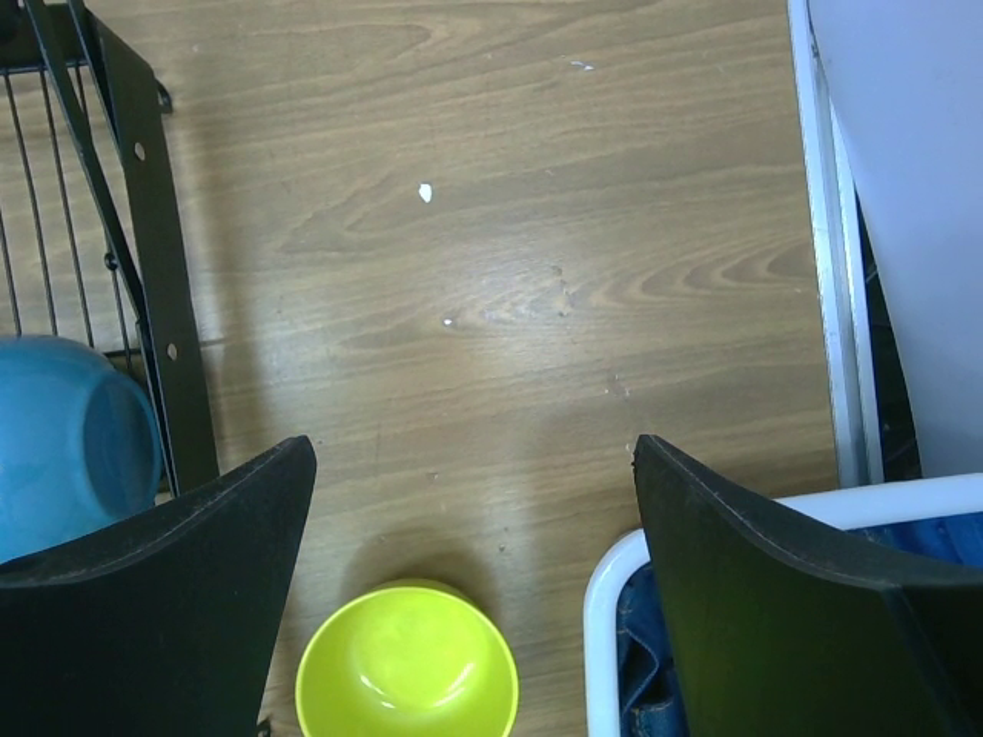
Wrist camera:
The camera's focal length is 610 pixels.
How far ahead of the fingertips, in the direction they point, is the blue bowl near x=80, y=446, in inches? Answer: 2.2 in
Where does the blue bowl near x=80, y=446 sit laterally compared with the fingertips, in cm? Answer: 16.5 cm left
